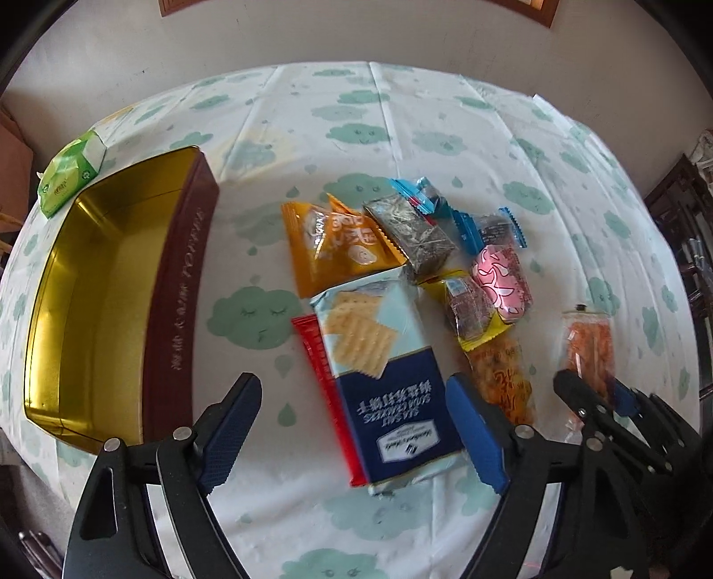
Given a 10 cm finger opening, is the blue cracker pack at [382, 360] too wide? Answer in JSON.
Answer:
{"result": false}
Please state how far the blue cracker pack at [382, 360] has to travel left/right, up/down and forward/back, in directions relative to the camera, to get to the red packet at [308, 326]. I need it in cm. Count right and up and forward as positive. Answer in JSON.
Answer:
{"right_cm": -4.2, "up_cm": 1.5, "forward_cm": 2.6}
